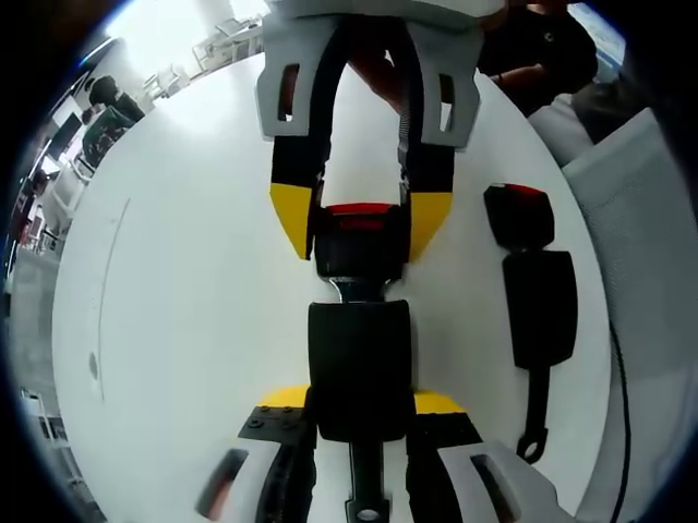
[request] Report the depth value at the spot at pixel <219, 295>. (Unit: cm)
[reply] about 14.3cm
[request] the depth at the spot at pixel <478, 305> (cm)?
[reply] about 13.6cm
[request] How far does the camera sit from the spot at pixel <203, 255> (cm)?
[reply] about 15.2cm
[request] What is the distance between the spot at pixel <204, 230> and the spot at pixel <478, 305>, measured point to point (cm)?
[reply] about 21.6cm
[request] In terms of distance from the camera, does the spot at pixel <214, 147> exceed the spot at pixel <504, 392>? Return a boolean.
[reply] true
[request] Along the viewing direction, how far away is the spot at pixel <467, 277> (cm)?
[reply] about 14.1cm
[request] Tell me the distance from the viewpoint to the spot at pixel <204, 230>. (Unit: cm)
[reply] about 15.8cm
